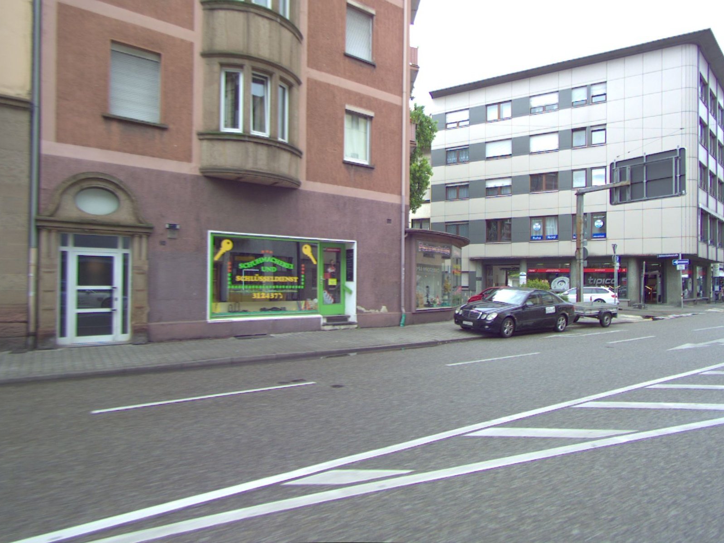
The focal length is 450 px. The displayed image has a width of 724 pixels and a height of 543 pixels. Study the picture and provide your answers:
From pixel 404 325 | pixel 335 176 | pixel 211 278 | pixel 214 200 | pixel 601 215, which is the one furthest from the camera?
pixel 601 215

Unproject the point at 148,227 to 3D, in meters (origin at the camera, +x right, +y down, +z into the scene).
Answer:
(-5.06, -1.01, 10.43)

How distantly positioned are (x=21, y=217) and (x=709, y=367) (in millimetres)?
13339

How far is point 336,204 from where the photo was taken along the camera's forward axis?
44.7 ft

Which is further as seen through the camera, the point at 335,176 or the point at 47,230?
the point at 335,176

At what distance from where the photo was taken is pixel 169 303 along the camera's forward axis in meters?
10.8

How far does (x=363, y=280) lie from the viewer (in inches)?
561

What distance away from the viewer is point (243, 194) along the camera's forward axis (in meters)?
11.8

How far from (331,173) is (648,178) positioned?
13505 mm

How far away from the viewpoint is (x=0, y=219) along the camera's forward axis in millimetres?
8885

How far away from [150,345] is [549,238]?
3226 centimetres

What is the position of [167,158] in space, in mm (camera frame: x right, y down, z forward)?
(-4754, -2651, 10790)

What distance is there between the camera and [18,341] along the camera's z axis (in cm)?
902

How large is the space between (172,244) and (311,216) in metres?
3.99

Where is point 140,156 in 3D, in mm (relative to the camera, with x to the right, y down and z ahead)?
(-5226, -2600, 10393)

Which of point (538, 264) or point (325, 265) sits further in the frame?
point (538, 264)

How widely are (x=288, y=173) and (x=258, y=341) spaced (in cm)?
455

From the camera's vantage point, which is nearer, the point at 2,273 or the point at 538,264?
the point at 2,273

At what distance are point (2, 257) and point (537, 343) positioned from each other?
1226cm

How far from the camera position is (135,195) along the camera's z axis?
1031cm

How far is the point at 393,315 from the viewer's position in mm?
14843

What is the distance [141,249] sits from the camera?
34.0 ft

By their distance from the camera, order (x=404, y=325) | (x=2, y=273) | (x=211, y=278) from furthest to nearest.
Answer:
(x=404, y=325), (x=211, y=278), (x=2, y=273)
